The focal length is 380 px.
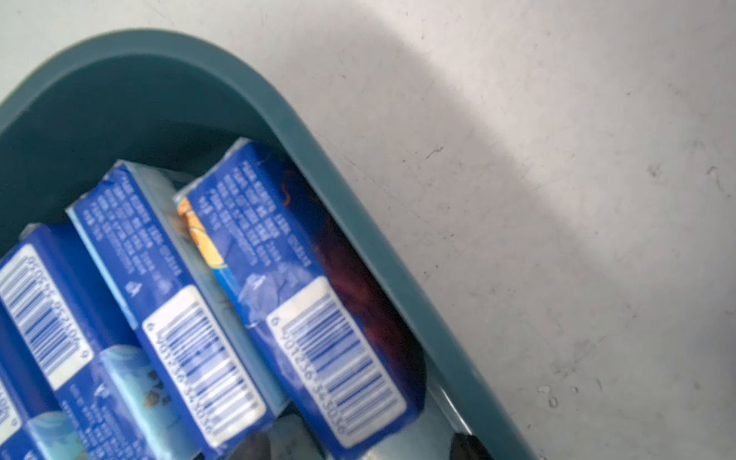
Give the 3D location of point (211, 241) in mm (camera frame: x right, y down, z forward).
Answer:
(-39, 3, 92)

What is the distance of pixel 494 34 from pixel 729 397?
13.3 cm

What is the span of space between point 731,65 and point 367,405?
5.70 inches

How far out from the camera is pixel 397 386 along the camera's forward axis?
86 millimetres

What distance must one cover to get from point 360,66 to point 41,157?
0.323 feet

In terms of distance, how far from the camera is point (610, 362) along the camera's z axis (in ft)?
0.410

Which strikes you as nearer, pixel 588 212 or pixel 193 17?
pixel 588 212

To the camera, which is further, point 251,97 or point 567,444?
point 567,444

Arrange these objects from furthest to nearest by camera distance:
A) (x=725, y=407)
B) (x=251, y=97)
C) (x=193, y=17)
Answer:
(x=193, y=17) > (x=725, y=407) > (x=251, y=97)

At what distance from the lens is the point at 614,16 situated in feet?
0.409

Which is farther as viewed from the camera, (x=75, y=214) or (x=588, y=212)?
(x=588, y=212)

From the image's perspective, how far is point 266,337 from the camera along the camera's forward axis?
90 mm

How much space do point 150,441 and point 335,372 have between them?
0.053m

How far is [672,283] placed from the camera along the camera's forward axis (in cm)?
12.2

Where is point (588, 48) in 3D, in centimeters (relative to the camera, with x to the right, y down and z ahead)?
(7.2, -5.5, 12.6)

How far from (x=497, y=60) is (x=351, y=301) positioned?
0.307 ft

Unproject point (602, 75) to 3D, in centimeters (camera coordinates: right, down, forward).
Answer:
(7.6, -4.7, 12.5)

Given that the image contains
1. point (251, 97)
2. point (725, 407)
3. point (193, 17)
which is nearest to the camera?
point (251, 97)

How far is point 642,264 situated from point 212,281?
13.2cm

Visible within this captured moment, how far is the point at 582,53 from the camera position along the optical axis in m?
0.126

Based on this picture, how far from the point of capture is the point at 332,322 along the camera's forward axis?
87 millimetres

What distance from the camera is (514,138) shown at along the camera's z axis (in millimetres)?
129

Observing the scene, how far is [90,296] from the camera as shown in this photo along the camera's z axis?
0.101 metres
